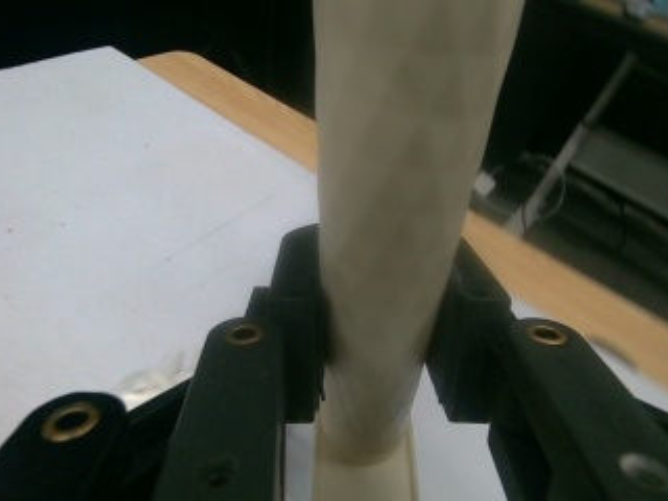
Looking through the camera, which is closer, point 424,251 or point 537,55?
point 424,251

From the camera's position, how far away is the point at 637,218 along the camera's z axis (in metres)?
1.680

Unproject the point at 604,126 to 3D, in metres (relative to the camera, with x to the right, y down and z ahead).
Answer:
(0.818, -0.376, 1.366)

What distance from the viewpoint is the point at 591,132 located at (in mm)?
1392

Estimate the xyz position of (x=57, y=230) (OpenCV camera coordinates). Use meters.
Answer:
(-0.176, -0.013, 0.287)

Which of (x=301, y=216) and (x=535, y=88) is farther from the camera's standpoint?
(x=535, y=88)

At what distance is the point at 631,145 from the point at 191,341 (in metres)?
1.514

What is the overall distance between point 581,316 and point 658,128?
1.259 meters

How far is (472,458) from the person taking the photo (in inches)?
9.43

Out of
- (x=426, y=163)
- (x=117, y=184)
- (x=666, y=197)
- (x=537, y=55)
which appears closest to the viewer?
(x=426, y=163)

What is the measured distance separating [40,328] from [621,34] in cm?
103.6

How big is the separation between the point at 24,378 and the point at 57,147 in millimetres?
197

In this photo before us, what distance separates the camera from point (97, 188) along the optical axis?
12.60 inches

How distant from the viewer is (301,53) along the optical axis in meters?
1.296

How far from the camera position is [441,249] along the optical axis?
7.2cm

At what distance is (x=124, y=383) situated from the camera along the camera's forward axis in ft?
0.746

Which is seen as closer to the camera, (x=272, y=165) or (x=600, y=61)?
(x=272, y=165)

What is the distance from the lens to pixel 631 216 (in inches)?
66.59

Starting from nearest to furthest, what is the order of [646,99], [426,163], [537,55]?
[426,163] < [646,99] < [537,55]

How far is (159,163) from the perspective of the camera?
13.94 inches

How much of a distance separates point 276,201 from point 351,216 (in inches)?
11.41

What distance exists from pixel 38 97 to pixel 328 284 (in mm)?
416

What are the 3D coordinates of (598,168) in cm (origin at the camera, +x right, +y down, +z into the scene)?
(84.0, -26.2, 143.7)
